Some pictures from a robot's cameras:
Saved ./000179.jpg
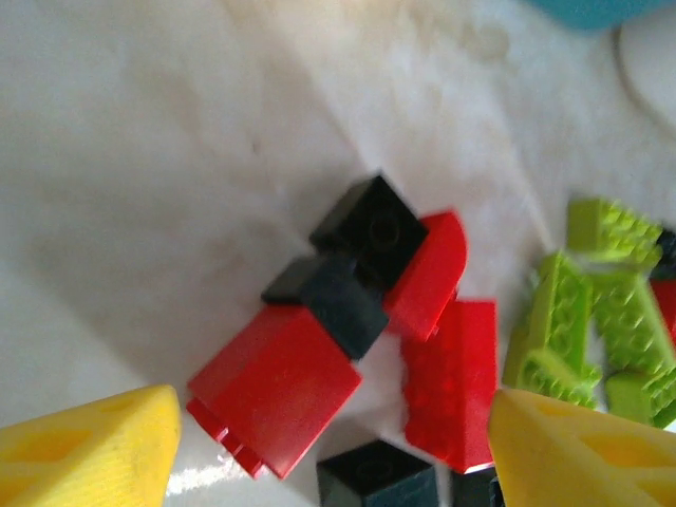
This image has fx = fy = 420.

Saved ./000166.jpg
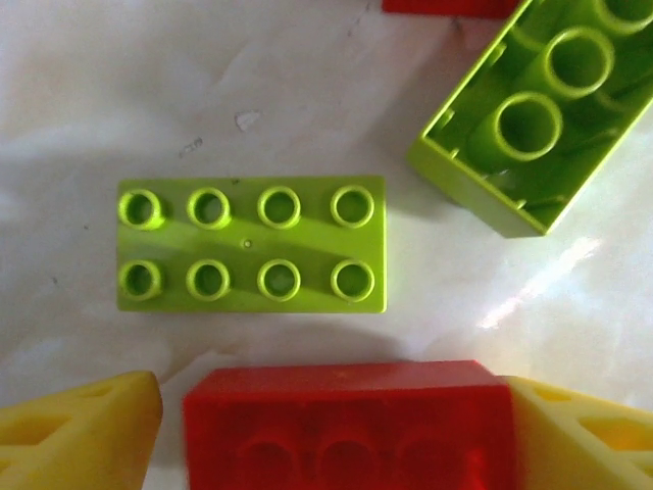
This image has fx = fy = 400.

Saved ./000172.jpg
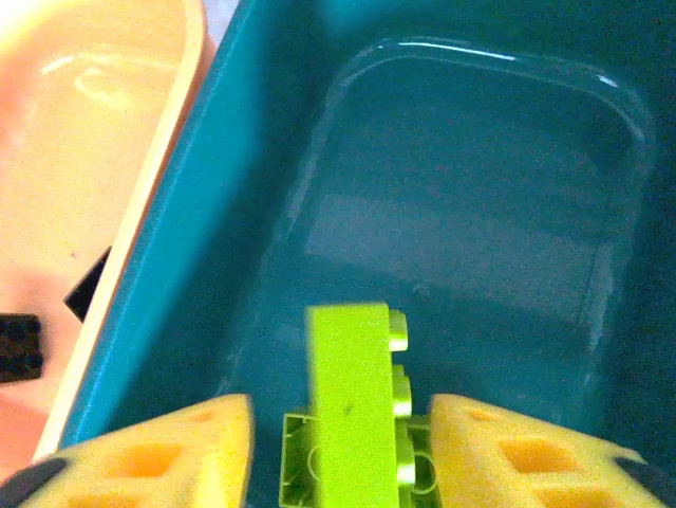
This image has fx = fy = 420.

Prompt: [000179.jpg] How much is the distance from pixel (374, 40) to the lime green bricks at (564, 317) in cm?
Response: Approx. 16.6 cm.

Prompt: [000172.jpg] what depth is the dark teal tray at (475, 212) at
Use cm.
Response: Approx. 17.0 cm.

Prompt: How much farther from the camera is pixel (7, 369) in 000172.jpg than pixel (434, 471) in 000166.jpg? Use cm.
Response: 10.7 cm.

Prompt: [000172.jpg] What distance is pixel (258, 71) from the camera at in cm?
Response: Approx. 14.8 cm.

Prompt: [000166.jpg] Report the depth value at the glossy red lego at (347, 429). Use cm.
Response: Approx. 7.8 cm.

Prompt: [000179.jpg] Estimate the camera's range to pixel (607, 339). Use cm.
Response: Approx. 25.2 cm.

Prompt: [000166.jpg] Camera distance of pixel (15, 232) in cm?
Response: Approx. 10.6 cm.

